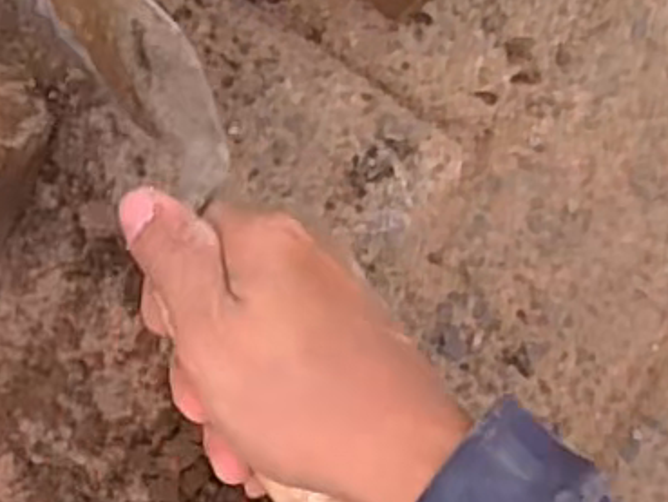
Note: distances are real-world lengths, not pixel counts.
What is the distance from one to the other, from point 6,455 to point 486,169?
235 mm

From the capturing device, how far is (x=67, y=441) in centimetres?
45.6

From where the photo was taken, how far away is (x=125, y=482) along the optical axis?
0.459m

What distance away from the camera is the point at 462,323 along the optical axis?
457mm

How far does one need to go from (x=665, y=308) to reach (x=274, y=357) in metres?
0.219

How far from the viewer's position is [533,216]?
1.492 feet

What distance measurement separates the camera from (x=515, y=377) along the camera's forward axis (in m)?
0.459

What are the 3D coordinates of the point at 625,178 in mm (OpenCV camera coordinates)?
(120, -30, 454)

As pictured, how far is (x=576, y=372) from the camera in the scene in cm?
46.0

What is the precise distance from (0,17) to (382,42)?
15.7cm

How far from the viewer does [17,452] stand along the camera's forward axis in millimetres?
458

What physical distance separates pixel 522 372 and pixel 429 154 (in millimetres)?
98

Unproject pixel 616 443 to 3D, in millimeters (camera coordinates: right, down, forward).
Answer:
(118, 80, 463)

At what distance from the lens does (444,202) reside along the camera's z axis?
0.454 meters

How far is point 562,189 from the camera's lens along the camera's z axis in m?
0.455

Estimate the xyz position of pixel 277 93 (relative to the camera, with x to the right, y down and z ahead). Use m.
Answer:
(-0.023, -0.065, 0.446)

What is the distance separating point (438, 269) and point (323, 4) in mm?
119
